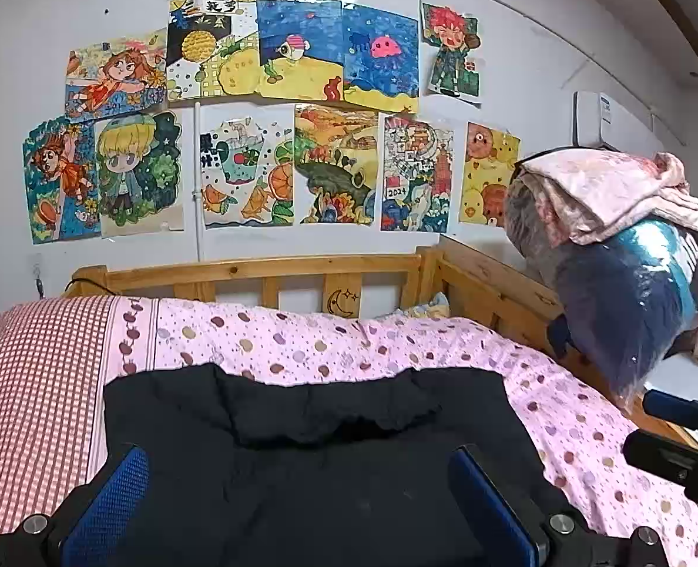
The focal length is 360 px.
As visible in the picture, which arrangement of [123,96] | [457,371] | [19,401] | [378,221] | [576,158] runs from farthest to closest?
[378,221], [123,96], [576,158], [457,371], [19,401]

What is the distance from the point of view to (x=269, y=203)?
1.02m

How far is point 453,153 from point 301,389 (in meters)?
1.03

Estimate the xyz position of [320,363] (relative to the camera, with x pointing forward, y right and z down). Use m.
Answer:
(0.526, -0.041, 0.118)

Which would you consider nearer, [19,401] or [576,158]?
[19,401]

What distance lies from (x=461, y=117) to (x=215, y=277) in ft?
3.15

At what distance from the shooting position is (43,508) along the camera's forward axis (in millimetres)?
188

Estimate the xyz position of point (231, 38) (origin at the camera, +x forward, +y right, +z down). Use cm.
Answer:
(81.6, -29.0, -70.8)

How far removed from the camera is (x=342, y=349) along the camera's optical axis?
1.835 feet

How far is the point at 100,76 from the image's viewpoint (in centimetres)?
72.2

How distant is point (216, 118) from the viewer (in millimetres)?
891

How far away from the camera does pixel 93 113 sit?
0.75m

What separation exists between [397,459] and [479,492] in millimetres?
281

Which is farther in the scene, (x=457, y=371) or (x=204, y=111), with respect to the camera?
(x=204, y=111)

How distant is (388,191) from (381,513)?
1002 millimetres

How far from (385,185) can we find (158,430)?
98.2cm

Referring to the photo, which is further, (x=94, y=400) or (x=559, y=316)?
(x=559, y=316)

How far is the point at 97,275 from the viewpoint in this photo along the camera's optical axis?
85.4cm

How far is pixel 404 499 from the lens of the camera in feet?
0.91

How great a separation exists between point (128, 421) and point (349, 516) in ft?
0.79

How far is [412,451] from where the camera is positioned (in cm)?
35.6

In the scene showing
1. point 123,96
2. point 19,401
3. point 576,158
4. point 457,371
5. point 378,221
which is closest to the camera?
point 19,401

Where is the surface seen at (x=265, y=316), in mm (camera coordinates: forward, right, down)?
(560, -130, 51)
